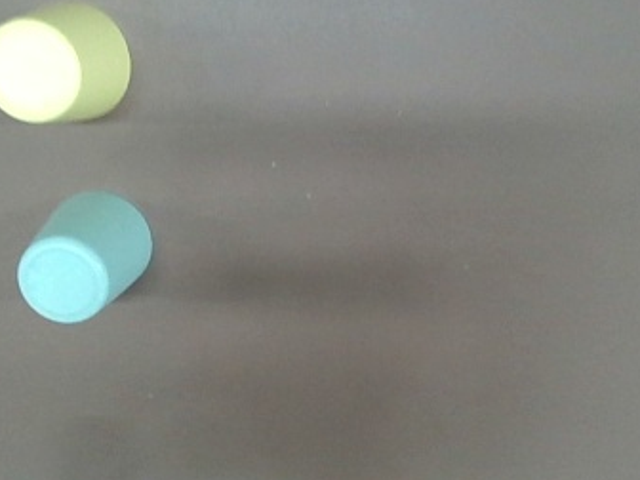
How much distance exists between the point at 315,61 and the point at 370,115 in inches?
2.00

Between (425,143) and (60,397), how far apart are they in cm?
33.4

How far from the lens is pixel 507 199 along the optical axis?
0.515 m

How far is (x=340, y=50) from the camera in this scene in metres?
0.486

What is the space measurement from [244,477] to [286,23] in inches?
13.57

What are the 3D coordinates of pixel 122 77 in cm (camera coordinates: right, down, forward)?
(-12.9, -10.6, 47.9)

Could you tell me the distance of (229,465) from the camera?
575 mm

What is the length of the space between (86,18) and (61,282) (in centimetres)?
16.3

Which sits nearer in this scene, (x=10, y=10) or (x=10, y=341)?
(x=10, y=10)

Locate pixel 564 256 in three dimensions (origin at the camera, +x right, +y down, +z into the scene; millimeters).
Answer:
(173, 12, 527)

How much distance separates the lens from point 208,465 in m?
0.575

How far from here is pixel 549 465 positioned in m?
0.576

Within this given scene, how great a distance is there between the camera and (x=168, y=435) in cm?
56.7

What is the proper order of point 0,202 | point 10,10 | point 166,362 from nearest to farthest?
1. point 10,10
2. point 0,202
3. point 166,362

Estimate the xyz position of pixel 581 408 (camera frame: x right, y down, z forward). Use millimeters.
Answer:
(199, 128, 562)

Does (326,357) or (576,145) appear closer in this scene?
(576,145)

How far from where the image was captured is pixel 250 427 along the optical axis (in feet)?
1.856

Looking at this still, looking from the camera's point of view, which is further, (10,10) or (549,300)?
(549,300)

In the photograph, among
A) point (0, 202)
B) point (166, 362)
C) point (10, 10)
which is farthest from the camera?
point (166, 362)

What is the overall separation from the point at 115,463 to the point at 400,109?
0.351 m

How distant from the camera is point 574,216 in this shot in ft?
1.703

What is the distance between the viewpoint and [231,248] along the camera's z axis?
52.4 cm

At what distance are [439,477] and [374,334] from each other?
13.4 cm
